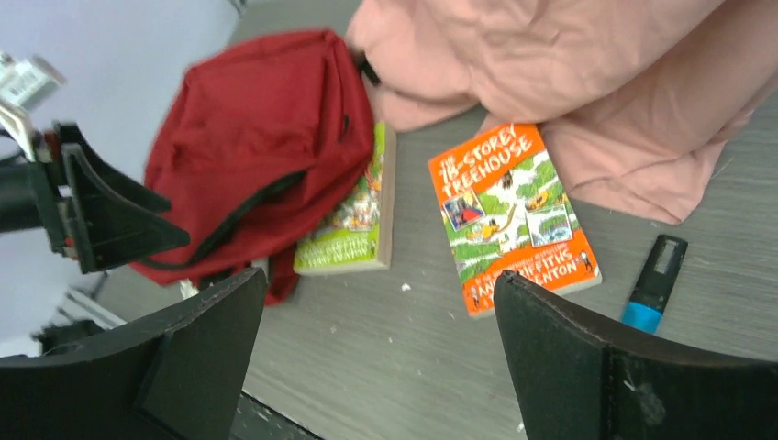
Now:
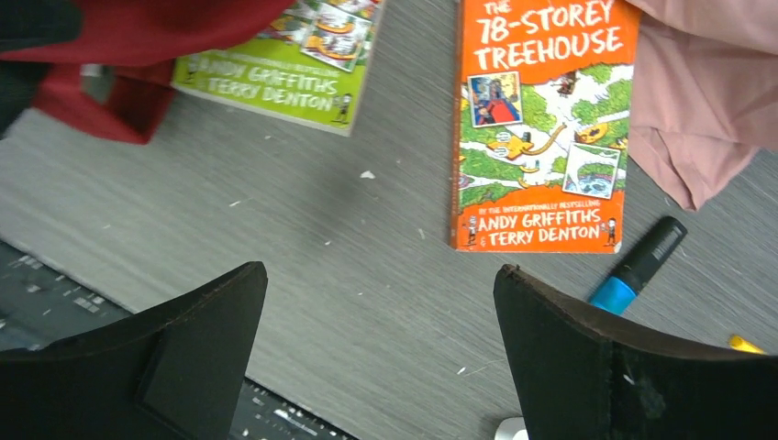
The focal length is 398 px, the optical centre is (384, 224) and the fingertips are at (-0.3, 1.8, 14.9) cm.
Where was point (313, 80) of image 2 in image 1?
[356, 242]
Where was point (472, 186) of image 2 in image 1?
[466, 267]
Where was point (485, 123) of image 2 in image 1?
[461, 225]
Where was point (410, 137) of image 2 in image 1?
[427, 255]
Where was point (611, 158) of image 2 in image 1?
[560, 211]
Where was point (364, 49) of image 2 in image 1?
[377, 215]
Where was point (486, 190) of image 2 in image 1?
[476, 266]
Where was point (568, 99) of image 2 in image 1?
[511, 189]
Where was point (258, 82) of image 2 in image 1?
[331, 254]
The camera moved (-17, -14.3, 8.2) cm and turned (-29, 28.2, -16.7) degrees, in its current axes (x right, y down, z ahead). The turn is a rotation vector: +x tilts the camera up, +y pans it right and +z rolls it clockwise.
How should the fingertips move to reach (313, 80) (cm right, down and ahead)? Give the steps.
In image 1: (356, 242)
Lens distortion: small
With the camera's turn undone = (356, 242) rotated by (29, -28.2, 16.7) degrees = (142, -43)
Parallax in x = 142 − 313 = -171 px
Pixels from centre = 142 − 384 = -242 px
Depth = (focal length × move right − pixels from centre × move ahead) / parallax = (398 × (-17) − (-242) × 8.2) / (-171) = (-6766 − (-1984.4)) / (-171) = -4781.6 / (-171) = 28.0 cm
Right of the camera ≈ -5.0 cm
Down from the camera ≈ -10.3 cm
Offset = (right, down, depth) − fingertips = (-5.0, -10.3, 28.0) − (-0.3, 1.8, 14.9) = (-4.7, -12.1, 13.1) cm
Would the fingertips close on that exact spot? no
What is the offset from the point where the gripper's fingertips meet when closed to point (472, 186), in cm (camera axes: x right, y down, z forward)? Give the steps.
In image 1: (466, 267)
Lens distortion: small
With the camera's turn undone = (466, 267) rotated by (29, -28.2, 16.7) degrees = (278, 47)
Parallax in x = 278 − 472 = -194 px
Pixels from centre = 278 − 384 = -106 px
Depth = (focal length × move right − pixels from centre × move ahead) / parallax = (398 × (-17) − (-106) × 8.2) / (-194) = (-6766 − (-869.2)) / (-194) = -5896.8 / (-194) = 30.4 cm
Right of the camera = (x − centre x) × depth / focal length = (472 − 384) × 30.4 / 398 = 6.7 cm
Down from the camera = (y − centre y) × depth / focal length = (186 − 224) × 30.4 / 398 = -2.9 cm
Offset = (right, down, depth) − fingertips = (6.7, -2.9, 30.4) − (-0.3, 1.8, 14.9) = (7.0, -4.7, 15.5) cm
Would the fingertips close on that exact spot? no
